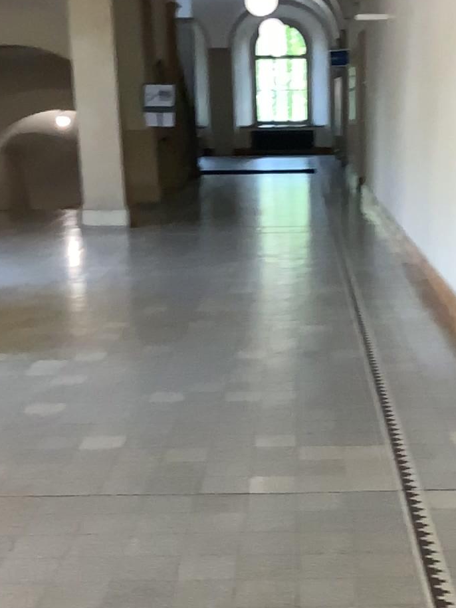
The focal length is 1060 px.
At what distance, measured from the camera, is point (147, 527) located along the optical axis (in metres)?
3.85

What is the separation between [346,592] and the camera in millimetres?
3259

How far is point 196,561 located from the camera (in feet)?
11.6

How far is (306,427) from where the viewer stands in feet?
16.2
